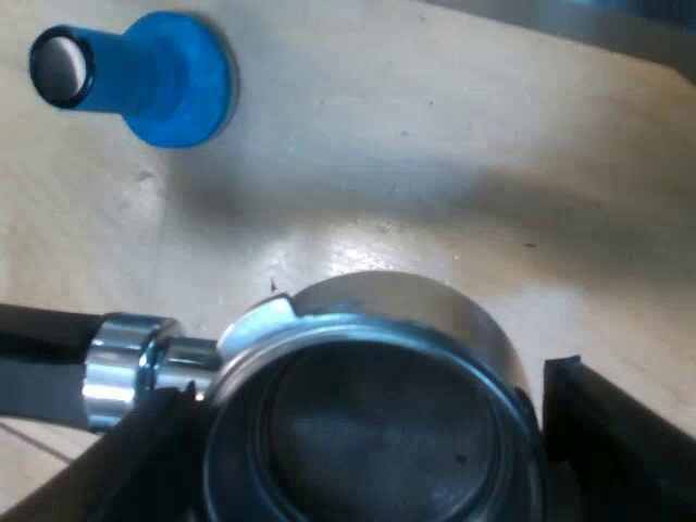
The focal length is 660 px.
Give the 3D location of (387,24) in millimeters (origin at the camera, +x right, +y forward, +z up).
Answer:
(10, 234, 87)

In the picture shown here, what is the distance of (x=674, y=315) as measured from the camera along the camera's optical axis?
226mm

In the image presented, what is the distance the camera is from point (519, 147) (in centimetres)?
23.0

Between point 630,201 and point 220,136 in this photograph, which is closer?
point 630,201

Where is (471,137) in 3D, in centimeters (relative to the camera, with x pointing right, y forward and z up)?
(4.0, 23.4, 4.8)

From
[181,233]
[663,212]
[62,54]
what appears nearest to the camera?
[62,54]

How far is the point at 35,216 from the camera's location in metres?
0.297

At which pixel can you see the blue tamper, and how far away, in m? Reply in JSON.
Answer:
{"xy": [140, 77], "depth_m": 0.218}

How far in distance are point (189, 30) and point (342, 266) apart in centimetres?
10.2

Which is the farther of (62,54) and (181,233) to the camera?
(181,233)

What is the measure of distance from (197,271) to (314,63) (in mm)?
98

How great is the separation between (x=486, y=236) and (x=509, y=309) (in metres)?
0.028

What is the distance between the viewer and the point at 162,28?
242 mm

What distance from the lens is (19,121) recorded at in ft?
0.948

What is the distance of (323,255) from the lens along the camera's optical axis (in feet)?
0.853

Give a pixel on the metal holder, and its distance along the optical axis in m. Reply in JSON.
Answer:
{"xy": [371, 326], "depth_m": 0.102}

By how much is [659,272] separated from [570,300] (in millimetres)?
30

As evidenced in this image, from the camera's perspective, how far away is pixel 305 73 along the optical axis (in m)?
0.247

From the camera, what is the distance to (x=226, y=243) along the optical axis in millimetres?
272
